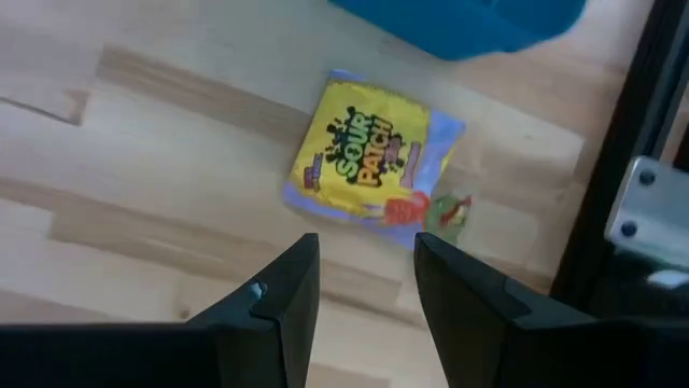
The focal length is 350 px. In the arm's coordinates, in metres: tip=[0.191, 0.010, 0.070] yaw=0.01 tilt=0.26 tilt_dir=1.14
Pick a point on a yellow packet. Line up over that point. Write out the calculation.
Yellow packet: at (366, 162)
Spot straight below the gripper: (348, 209)
Error right in the image: about 0.009 m
Error up in the image: about 0.025 m
Image right, in the arm's axes = (cos(yaw), sin(yaw)) = (cos(0.01), sin(0.01)) = (1.000, 0.010)
Image up, in the arm's axes = (-sin(yaw), cos(yaw)) = (-0.010, 1.000)
Move = error right * image right + error up * image up = 0.009 * (1.000, 0.010) + 0.025 * (-0.010, 1.000) = (0.009, 0.025) m
Target = tip + move = (0.191, 0.010) + (0.009, 0.025) = (0.200, 0.035) m
Length of the move = sqrt(0.009^2 + 0.025^2) = 0.027 m
Lined up before moving (within 0.02 m)? 0.027 >= 0.02, so no
